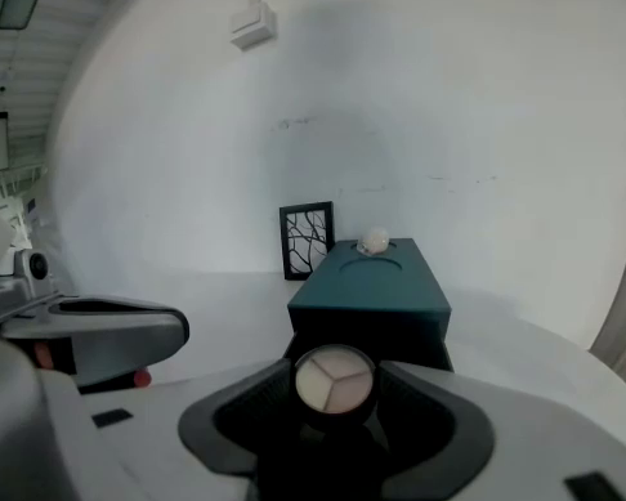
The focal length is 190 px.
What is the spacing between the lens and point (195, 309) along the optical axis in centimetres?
33.5

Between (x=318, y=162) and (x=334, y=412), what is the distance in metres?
0.370

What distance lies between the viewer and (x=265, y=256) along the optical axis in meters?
0.449

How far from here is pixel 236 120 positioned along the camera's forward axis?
377mm

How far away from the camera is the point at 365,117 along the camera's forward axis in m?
0.304

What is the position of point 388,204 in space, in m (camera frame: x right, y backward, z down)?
(0.136, -0.336, -0.086)

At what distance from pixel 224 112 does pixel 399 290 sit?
497mm

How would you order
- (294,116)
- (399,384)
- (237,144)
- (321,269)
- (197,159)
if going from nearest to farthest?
(399,384), (321,269), (294,116), (237,144), (197,159)

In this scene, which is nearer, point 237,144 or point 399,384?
point 399,384

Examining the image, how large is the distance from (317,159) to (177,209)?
426 millimetres

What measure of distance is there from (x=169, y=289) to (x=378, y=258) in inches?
20.23

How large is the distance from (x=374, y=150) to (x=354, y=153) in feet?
0.115

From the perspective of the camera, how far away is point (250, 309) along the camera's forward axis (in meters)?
0.314

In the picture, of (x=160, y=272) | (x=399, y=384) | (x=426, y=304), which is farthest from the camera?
(x=160, y=272)

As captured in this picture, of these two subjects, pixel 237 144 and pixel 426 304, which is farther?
pixel 237 144

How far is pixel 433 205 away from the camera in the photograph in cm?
31.0

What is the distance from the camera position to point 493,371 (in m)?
0.137

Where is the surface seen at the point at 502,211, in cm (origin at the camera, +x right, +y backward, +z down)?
(35.0, -26.5, -7.9)

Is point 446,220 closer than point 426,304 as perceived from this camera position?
No

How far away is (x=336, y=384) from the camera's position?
0.317 feet

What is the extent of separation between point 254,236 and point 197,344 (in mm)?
262

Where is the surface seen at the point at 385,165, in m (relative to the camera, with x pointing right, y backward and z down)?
(0.127, -0.318, -0.153)

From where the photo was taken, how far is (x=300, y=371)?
0.102 metres
